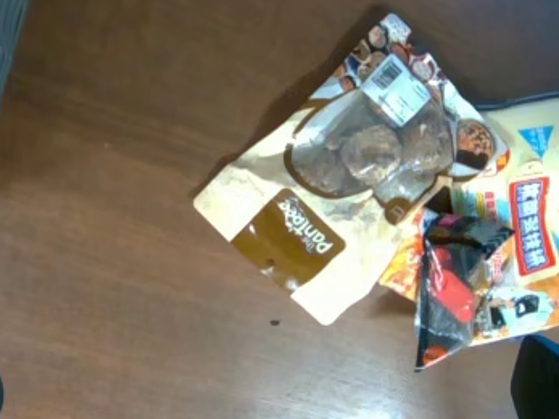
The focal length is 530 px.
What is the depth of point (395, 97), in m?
0.432
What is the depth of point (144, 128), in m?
0.416
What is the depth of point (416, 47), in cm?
44.1
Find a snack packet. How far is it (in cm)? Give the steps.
Position in the image: (311, 203)
Edge pixels: (258, 266), (452, 82)
Size in the image = sqrt((452 - 258)**2 + (266 - 82)**2) = 267 px
Physical size ~ 22.4 cm
Distance from the camera = focal length * physical size / size in the image = 530 * 22.4 / 267 = 44.5 cm
